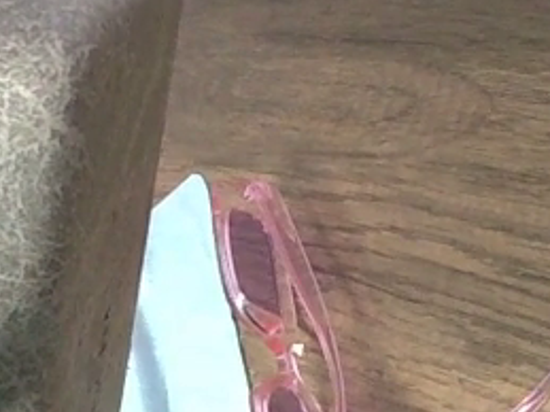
[request] what is distance of pixel column 521, row 277 to the camera
[reply] 27.3 cm.
[request] whats closer to the camera pixel column 52, row 168 or pixel column 306, row 376
[reply] Pixel column 52, row 168.
[request] Depth to pixel column 238, row 35, please.
[reply] 41.7 cm.
[request] 10 cm — is pixel column 334, row 258 closer than that to the camera?
[reply] Nope.
[request] How far does pixel column 521, row 277 sit from pixel column 306, row 376?
[reply] 10.2 cm.
[request] In terms of depth, which comes first from the camera: pixel column 285, row 164 or pixel column 73, row 168?
[reply] Pixel column 73, row 168.
